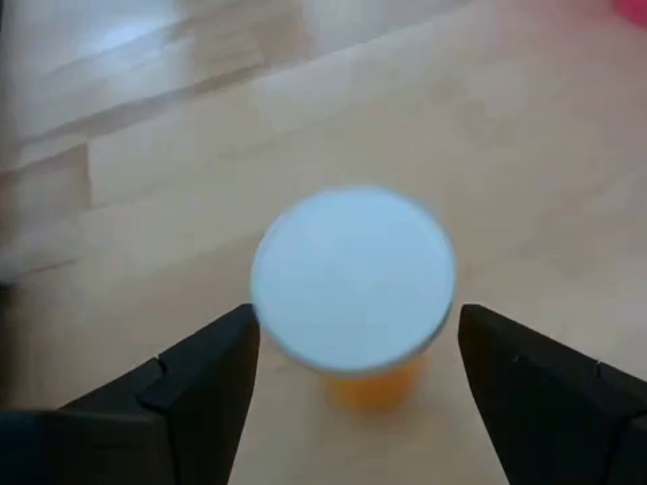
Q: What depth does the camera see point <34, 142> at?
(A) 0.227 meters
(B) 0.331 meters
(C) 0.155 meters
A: A
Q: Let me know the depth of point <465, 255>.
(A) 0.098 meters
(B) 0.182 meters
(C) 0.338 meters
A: B
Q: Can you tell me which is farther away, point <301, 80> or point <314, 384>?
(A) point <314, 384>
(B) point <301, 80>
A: B
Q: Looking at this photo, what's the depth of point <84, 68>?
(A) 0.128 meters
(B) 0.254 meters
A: B
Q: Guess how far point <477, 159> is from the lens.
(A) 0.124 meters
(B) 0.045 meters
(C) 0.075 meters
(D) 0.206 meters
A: D
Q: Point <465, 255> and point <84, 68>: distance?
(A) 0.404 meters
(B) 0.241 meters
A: B
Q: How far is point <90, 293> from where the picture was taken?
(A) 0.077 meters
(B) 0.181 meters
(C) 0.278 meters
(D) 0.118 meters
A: B
